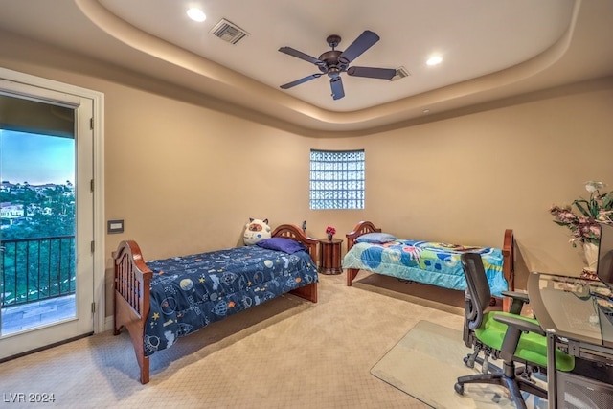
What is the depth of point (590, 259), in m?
2.701
